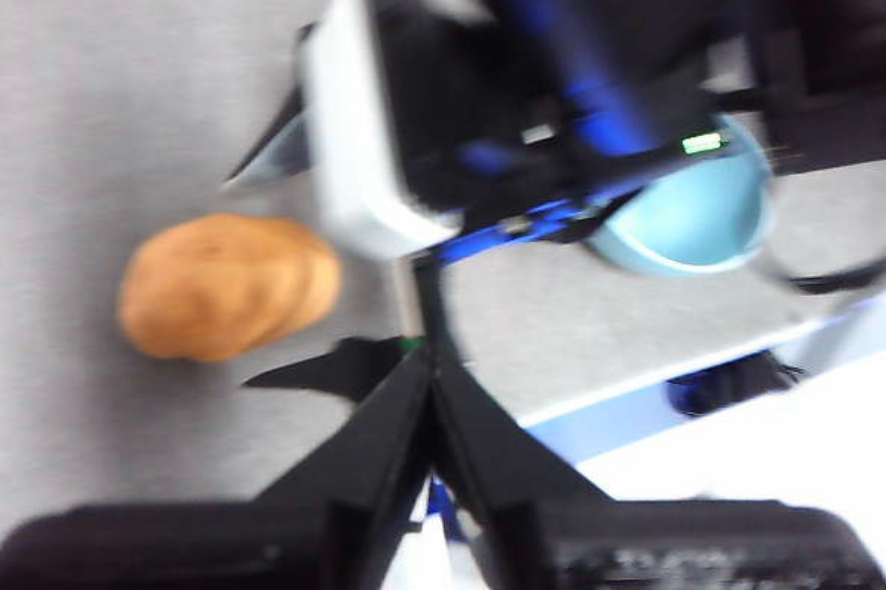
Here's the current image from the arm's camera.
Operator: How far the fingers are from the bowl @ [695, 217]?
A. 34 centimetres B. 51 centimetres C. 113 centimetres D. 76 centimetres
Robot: A. 34 centimetres
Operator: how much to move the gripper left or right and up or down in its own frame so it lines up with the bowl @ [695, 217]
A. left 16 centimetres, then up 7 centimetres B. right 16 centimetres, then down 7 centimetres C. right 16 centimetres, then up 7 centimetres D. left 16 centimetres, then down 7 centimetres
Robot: B. right 16 centimetres, then down 7 centimetres
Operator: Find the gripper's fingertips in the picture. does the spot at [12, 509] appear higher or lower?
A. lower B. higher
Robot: A. lower
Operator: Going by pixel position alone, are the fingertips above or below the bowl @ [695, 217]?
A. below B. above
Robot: A. below
